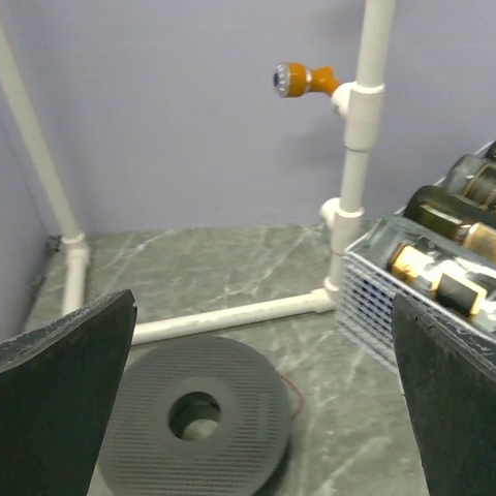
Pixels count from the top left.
Relative to my fingers, the wine bottle seen at <495, 305> is on my right.
From where the picture was taken, the wine bottle seen at <495, 305> is about 438mm away.
